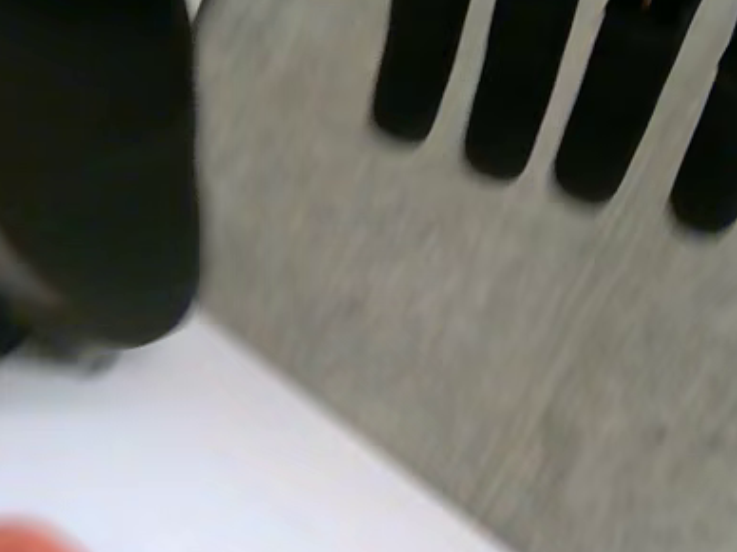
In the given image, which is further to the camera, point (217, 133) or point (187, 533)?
point (217, 133)

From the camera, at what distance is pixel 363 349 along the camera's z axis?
721mm

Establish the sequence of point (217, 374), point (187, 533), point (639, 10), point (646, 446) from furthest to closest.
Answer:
point (217, 374), point (646, 446), point (187, 533), point (639, 10)

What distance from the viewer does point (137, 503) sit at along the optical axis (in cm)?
45.8

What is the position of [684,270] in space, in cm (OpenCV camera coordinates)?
(24.2, -0.4, 55.4)

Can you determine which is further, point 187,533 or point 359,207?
point 359,207

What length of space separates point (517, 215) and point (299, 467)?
0.910 ft

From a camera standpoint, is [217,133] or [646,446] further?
[217,133]

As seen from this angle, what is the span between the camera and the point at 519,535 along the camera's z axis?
613 mm

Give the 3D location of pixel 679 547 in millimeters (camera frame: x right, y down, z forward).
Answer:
(233, 204, 538)

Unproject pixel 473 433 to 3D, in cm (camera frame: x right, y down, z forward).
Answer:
(9.2, 13.7, 64.5)

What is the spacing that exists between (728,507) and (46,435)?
470 millimetres

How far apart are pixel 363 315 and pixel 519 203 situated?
18.8cm

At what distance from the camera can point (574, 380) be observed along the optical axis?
597mm

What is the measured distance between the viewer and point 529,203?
0.635m

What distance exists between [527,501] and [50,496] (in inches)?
14.31

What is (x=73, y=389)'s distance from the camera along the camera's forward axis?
0.551 m

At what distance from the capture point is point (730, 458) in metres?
0.523

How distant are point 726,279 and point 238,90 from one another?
55.9 cm

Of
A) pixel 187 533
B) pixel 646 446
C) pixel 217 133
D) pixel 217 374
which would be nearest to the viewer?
pixel 187 533

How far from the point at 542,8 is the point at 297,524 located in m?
0.443

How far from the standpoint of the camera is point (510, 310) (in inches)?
25.04

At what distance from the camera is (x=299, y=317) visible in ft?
2.528
